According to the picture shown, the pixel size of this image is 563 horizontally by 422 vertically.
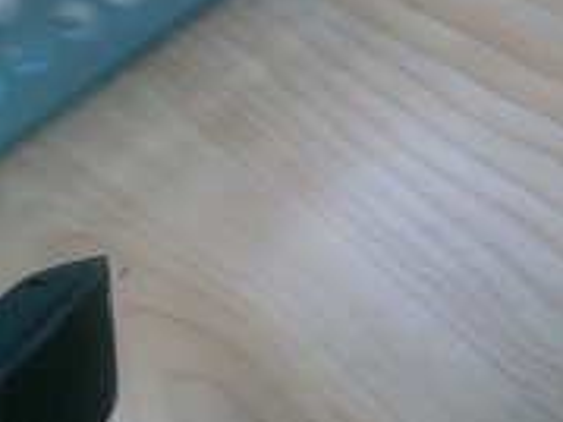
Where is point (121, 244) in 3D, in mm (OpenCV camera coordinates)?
(-37, 8, 161)

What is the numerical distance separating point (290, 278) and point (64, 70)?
0.087 meters

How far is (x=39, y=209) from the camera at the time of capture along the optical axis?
0.570 feet

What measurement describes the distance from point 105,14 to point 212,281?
8.1 cm

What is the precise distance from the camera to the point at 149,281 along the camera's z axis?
0.153 meters

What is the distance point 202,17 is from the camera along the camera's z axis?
20.6 centimetres

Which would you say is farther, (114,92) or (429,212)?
(114,92)

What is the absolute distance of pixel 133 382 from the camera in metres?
0.139

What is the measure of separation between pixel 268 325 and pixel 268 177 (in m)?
0.040

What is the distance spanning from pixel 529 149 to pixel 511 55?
3.1cm

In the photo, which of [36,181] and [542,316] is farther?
[36,181]

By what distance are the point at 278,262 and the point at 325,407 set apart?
0.035 metres

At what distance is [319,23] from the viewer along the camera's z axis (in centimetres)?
19.4

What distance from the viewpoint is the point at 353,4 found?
196 mm

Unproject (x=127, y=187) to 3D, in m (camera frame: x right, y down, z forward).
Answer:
(-0.038, -0.006, 0.172)

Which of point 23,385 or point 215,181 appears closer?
point 23,385

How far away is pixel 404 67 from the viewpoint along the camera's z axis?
0.582ft

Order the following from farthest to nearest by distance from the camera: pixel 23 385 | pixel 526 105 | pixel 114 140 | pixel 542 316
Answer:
pixel 114 140 > pixel 526 105 > pixel 542 316 > pixel 23 385

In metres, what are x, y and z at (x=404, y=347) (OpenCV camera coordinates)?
(0.024, 0.027, 0.131)

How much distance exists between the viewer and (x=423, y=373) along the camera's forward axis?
0.417 ft

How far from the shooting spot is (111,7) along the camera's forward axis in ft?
0.603

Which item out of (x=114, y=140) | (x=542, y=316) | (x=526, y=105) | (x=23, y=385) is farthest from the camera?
(x=114, y=140)

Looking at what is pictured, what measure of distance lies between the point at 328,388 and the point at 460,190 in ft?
0.176
